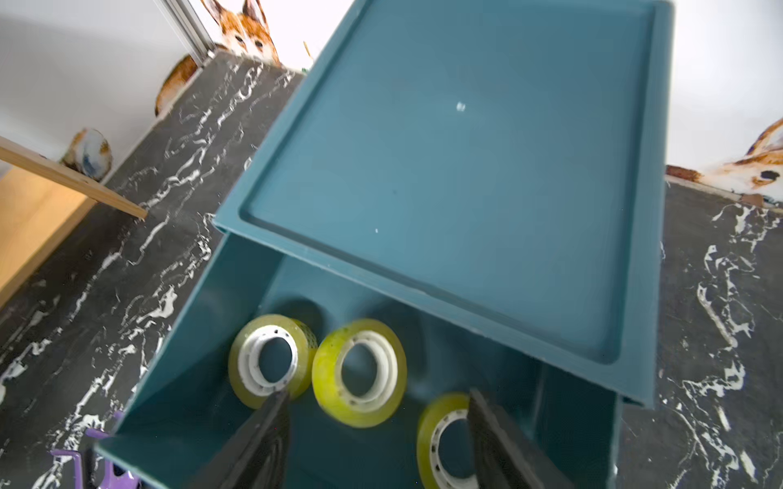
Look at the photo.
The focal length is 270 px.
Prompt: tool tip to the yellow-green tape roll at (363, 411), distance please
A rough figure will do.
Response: The straight-line distance between the gripper tips and the yellow-green tape roll at (363, 411) is 5 centimeters.

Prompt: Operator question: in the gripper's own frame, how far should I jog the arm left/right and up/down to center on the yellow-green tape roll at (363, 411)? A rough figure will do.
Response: The sideways and vertical offset from the gripper's axis to the yellow-green tape roll at (363, 411) is 1 centimeter left and 4 centimeters down.

